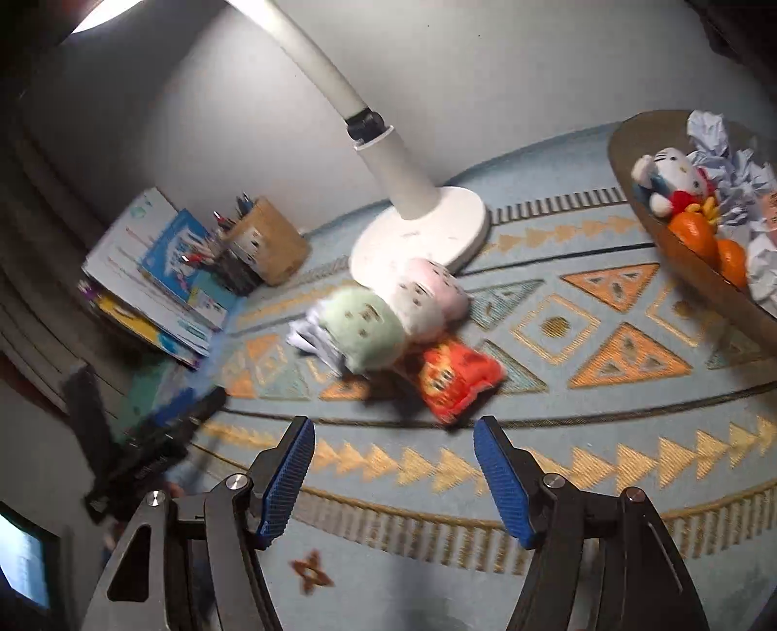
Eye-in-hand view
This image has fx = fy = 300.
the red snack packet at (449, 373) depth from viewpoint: 18 centimeters
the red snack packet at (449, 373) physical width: 5 centimeters
